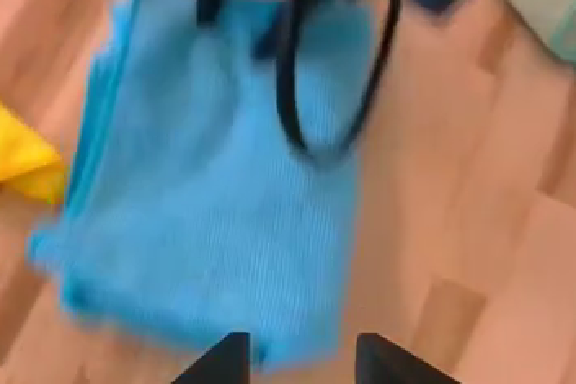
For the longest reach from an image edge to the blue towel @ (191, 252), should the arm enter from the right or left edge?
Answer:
right
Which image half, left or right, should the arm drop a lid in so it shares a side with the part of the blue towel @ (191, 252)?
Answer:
left
